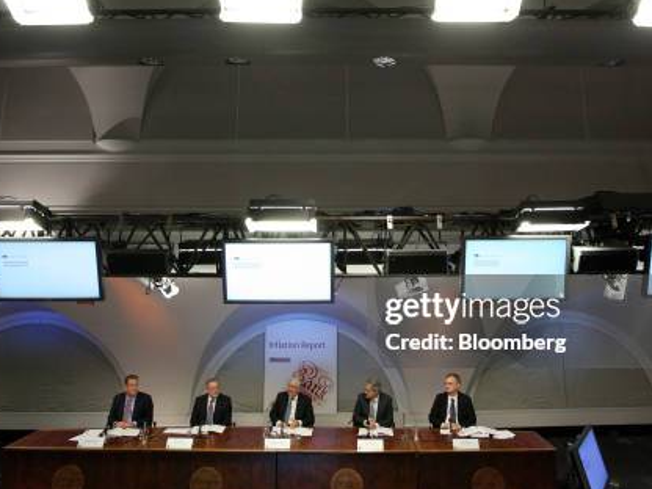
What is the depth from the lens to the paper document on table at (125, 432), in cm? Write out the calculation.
Edges: (106, 432), (140, 432)
Actual size parallel to the image plane ≈ 34.2 cm
Size in pixels = 140 - 106 = 34 px
Focal length ≈ 560 px
Distance from the camera = focal length · actual size / size in pixels = 560 · 34.2 / 34 = 563.3 cm
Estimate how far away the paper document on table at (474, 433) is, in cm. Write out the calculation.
Edges: (460, 431), (493, 433)
Actual size parallel to the image plane ≈ 33.4 cm
Size in pixels = √((493 - 460)² + (433 - 431)²) = 33 px
Distance from the camera = focal length · actual size / size in pixels = 560 · 33.4 / 33 = 566.8 cm
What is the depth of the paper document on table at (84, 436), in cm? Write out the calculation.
Edges: (69, 439), (104, 434)
Actual size parallel to the image plane ≈ 35.0 cm
Size in pixels = √((104 - 69)² + (439 - 434)²) = 35 px
Distance from the camera = focal length · actual size / size in pixels = 560 · 35.0 / 35 = 560.0 cm
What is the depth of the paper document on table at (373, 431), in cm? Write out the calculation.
Edges: (357, 431), (393, 432)
Actual size parallel to the image plane ≈ 36.3 cm
Size in pixels = √((393 - 357)² + (432 - 431)²) = 36 px
Distance from the camera = focal length · actual size / size in pixels = 560 · 36.3 / 36 = 564.7 cm
